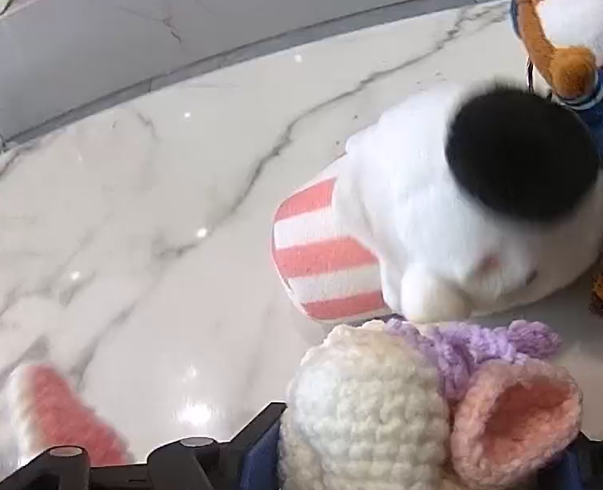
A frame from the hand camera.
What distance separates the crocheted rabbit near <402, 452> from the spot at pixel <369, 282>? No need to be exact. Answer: Roughly 9 cm.
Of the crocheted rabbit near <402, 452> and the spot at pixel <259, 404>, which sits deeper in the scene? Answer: The spot at pixel <259, 404>, it's more distant.
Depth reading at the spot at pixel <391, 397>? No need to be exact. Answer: Close to 10 cm.
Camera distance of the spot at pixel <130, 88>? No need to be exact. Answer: Its depth is about 142 cm.
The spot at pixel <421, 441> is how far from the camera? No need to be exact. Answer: It's about 10 cm away.
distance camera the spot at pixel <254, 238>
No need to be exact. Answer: 27 cm, roughly.
